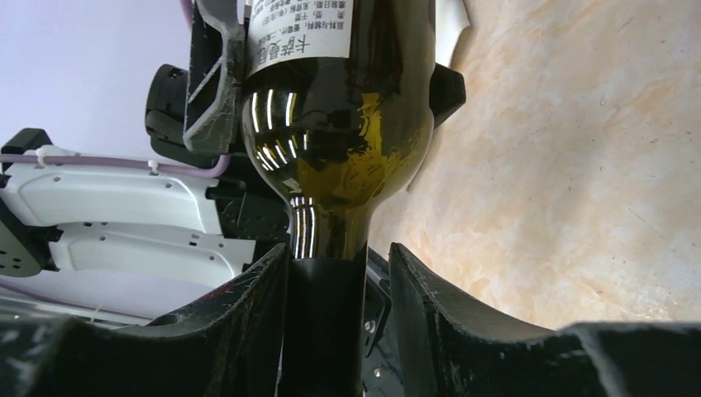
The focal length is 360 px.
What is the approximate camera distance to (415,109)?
117 millimetres

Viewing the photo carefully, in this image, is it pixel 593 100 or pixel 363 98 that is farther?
pixel 593 100

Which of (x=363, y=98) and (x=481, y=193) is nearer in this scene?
(x=363, y=98)

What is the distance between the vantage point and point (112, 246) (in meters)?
0.363

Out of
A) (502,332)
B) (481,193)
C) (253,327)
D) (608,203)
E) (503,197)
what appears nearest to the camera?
(502,332)

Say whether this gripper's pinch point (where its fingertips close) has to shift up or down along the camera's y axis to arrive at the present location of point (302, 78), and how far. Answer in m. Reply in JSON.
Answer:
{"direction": "up", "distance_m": 0.058}

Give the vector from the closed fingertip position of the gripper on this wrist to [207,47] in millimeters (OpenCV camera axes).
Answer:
(-69, -99, 32)

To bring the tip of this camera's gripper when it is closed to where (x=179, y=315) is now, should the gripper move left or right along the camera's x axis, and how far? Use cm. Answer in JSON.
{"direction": "left", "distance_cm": 3.3}

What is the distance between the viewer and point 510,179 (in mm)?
282

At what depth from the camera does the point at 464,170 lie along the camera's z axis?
1.118 feet

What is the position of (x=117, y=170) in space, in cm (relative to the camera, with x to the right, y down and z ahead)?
(-20.7, -2.7, 31.4)

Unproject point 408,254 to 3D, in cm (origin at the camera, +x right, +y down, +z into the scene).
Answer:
(2.0, 1.9, 12.6)

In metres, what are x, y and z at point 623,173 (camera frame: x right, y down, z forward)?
(0.154, -0.016, 0.200)

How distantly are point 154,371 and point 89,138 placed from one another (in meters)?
0.739

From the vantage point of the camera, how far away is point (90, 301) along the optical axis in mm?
670

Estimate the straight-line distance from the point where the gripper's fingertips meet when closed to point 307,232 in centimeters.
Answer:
3.2

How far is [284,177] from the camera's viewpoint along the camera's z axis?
0.390 ft

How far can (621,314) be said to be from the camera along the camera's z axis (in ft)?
0.593

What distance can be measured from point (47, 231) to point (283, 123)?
364mm

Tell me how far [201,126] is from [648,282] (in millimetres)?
222

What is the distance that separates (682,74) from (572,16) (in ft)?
0.359

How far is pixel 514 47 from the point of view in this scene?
324 millimetres

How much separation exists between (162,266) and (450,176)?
32.0 cm

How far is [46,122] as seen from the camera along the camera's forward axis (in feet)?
1.998

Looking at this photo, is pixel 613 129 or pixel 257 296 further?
pixel 613 129

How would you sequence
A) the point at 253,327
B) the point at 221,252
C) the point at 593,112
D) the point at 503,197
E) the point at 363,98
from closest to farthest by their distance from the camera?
the point at 253,327 → the point at 363,98 → the point at 593,112 → the point at 503,197 → the point at 221,252

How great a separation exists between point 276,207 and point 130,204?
0.137 meters
